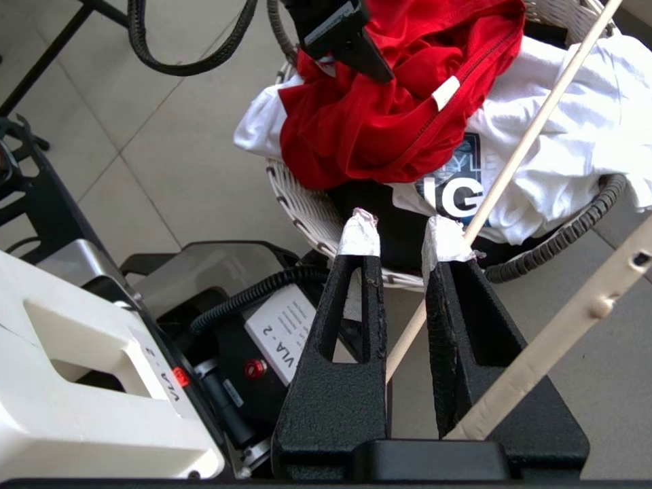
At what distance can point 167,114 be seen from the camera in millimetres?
1063

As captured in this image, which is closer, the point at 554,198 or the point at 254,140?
the point at 554,198

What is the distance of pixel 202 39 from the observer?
1.037 m

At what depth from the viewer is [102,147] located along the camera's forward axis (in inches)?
45.41

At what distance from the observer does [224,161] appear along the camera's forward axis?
97.1 centimetres

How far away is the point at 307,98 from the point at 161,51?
83.3cm

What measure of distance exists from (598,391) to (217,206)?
2.554 ft

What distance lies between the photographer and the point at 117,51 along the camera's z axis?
1162 mm

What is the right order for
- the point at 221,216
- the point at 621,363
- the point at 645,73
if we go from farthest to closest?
1. the point at 221,216
2. the point at 621,363
3. the point at 645,73

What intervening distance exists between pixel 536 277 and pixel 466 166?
34.6 centimetres

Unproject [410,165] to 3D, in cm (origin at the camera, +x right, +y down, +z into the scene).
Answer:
(7.8, -7.3, 40.2)

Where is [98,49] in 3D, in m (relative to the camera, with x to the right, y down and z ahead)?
(-0.583, -0.502, 1.193)

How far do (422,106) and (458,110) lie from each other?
0.033 metres

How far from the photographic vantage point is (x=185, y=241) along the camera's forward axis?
3.283ft

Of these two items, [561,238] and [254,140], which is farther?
[254,140]

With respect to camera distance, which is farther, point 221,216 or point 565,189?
point 221,216

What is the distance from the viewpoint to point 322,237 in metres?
0.474

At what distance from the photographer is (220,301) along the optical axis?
0.621 metres

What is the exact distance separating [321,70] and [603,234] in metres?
0.498

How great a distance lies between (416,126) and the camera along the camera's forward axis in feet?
1.193

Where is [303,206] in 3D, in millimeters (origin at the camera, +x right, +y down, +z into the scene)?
(-25, -44, 515)

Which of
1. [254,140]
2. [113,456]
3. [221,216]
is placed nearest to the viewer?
[113,456]

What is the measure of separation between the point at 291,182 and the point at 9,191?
445mm
